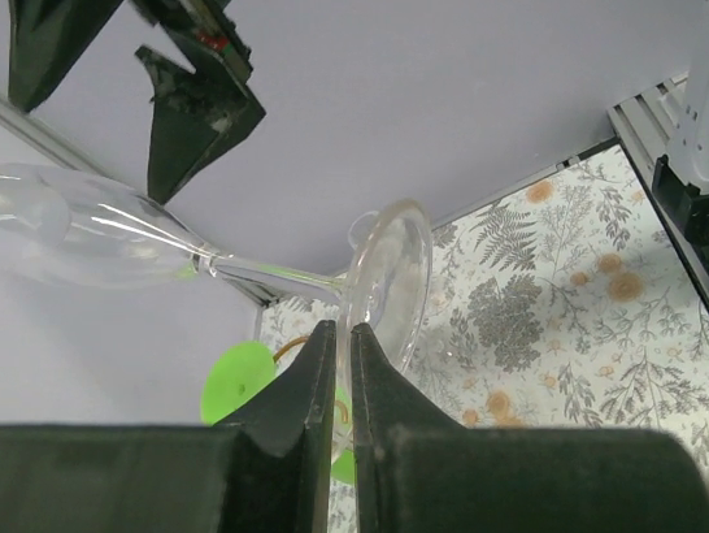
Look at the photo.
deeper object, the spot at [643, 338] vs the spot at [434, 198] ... spot at [434, 198]
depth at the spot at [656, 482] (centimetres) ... 3.2
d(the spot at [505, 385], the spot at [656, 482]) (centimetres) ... 62.2
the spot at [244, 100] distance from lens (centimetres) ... 29.1
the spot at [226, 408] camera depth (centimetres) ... 37.2
